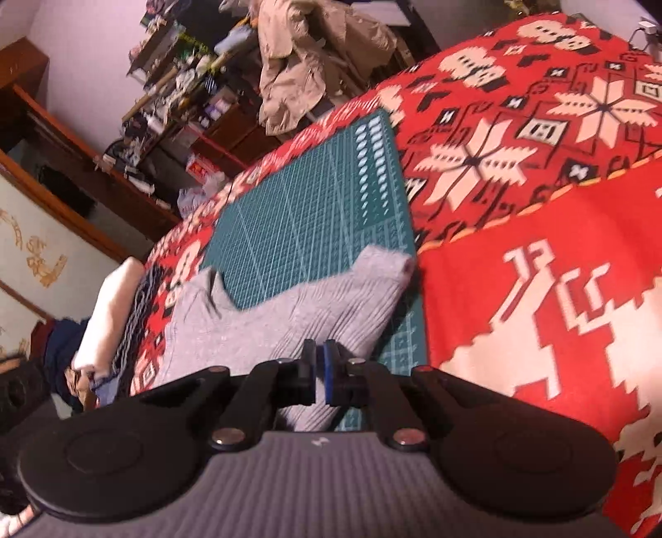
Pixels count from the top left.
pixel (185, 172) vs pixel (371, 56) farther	pixel (185, 172)
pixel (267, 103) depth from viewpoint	0.96 meters
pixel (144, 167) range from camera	2.15 meters
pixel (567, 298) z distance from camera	0.11 meters
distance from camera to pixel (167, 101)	1.59 meters
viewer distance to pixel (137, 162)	1.93 meters
